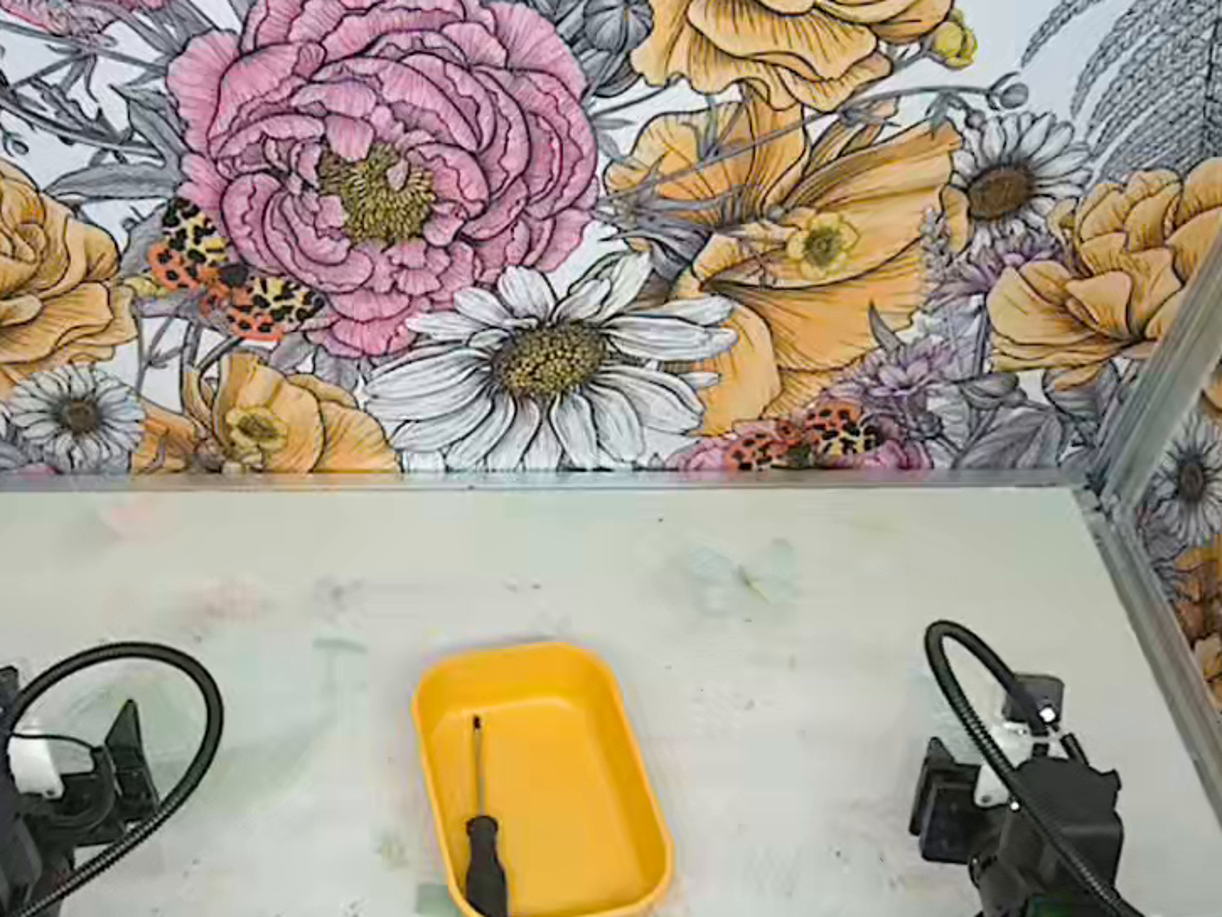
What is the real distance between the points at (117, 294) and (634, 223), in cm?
44.9
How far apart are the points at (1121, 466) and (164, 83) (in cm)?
94.7
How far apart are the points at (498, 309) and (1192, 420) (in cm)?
64.3
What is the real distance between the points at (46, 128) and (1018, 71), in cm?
74.7
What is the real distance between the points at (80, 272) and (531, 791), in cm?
58.3
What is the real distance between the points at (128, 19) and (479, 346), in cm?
39.3
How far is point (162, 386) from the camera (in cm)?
119.1
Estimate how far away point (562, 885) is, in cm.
95.4
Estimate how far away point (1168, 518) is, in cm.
120.9
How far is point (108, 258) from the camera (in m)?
1.088
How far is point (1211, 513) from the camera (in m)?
1.143
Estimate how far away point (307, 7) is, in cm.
93.3
